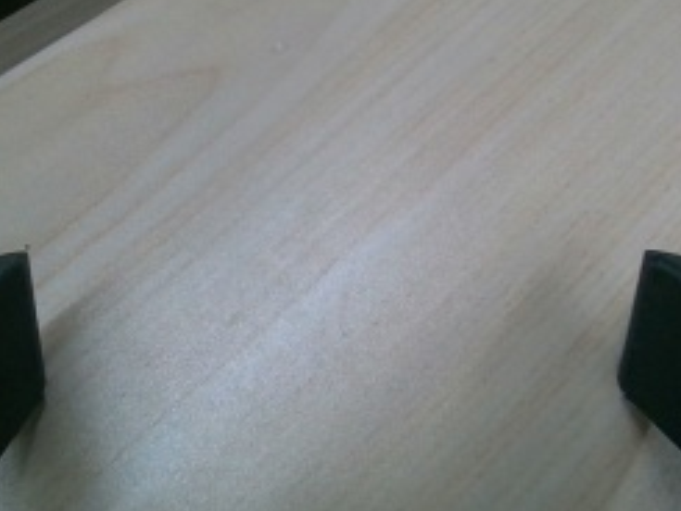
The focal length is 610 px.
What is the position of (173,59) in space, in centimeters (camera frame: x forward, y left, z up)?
(16.0, 4.6, 5.4)

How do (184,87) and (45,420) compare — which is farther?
(184,87)

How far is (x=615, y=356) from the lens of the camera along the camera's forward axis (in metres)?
0.137

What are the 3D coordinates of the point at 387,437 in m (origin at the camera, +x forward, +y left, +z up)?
(0.124, -0.009, -0.036)

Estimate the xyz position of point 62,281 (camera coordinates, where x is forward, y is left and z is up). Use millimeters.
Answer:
(131, 63, -6)

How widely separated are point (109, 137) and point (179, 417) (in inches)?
2.90

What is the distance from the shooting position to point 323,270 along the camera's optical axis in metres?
0.139

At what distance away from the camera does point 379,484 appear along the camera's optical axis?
120 millimetres

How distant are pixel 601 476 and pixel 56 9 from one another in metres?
0.178

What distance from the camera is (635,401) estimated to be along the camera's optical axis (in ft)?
0.374

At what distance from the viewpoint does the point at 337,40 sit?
0.168 meters

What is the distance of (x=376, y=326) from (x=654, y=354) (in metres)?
0.056

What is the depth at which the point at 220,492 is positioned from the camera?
0.116 metres

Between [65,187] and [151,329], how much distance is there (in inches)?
1.72

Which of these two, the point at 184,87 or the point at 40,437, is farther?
the point at 184,87

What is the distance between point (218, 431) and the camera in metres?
0.121

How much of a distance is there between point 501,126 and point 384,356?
0.070 metres

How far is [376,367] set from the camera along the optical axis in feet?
0.428

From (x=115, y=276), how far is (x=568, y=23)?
144 mm

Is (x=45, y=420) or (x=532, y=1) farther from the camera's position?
(x=532, y=1)

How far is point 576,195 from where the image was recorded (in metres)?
0.154
